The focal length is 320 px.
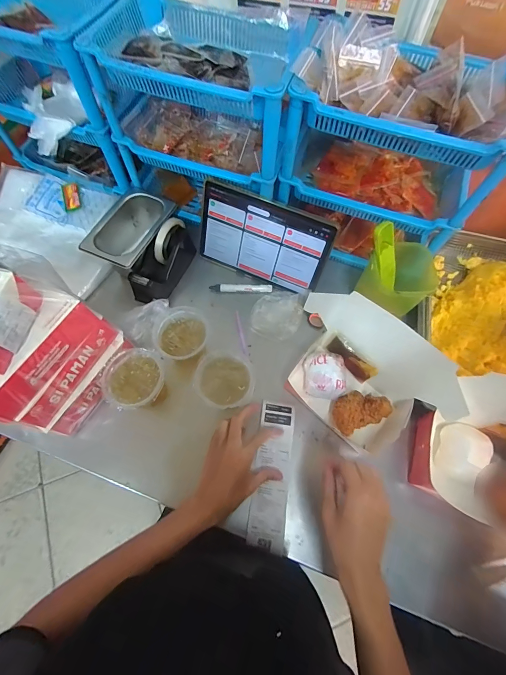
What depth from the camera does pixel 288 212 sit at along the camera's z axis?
543mm

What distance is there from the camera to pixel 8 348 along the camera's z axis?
0.376 metres

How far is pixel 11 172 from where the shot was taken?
68.4cm

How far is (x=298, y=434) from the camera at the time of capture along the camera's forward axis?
54.6 cm

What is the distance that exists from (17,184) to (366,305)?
767 mm

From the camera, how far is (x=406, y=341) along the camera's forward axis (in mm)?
456

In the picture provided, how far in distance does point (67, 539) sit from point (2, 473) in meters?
0.378

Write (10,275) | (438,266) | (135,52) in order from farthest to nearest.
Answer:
(438,266) → (135,52) → (10,275)

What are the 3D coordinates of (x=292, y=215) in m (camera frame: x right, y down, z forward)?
(0.069, -0.213, 0.544)

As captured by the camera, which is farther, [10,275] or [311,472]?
[311,472]

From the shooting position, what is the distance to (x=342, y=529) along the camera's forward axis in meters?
0.367

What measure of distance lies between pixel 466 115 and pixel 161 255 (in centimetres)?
51.4

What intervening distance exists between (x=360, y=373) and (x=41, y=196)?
747mm

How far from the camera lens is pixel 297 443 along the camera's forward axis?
542 mm

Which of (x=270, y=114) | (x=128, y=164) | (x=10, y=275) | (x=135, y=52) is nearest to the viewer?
(x=10, y=275)

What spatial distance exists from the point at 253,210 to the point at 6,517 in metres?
1.467

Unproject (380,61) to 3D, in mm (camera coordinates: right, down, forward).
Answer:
(183, -396, 438)

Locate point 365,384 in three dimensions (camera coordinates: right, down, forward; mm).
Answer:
(203, 83, 579)

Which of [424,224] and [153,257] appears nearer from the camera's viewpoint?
[424,224]

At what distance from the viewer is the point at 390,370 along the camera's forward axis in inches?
20.77

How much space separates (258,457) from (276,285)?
1.075 ft

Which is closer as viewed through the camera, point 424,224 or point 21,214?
point 424,224

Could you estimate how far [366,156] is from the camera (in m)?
0.537
